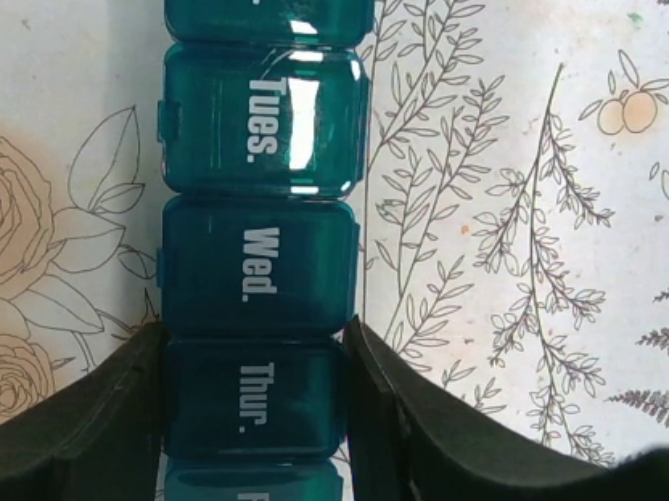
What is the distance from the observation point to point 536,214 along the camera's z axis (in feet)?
0.55

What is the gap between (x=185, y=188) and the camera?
0.394 feet

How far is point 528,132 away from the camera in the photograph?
16.2 cm

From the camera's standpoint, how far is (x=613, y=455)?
0.619ft

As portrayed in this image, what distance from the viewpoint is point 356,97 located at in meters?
0.12

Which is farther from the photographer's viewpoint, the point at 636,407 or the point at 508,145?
the point at 636,407

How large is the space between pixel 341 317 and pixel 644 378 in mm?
102

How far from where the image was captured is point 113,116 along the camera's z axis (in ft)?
0.45

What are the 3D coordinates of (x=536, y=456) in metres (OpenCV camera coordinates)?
(0.023, 0.024, 0.077)

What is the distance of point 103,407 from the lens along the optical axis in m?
0.09

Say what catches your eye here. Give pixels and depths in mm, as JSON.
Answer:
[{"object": "pill box", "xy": [262, 122], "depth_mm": 120}]

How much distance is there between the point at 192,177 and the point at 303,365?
4.5 centimetres

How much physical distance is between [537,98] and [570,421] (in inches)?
3.51

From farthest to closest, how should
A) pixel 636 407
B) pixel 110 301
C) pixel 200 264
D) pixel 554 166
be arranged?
pixel 636 407
pixel 554 166
pixel 110 301
pixel 200 264

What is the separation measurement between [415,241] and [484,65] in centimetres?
4.5

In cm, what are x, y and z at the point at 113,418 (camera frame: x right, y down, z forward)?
(-3.2, 2.4, 8.8)

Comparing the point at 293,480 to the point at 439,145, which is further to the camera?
the point at 439,145

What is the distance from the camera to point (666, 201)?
0.576 feet
